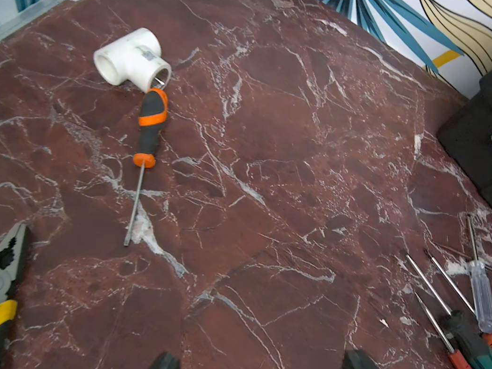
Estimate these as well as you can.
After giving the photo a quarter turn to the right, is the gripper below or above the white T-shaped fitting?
below

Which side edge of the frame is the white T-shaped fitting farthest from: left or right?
right

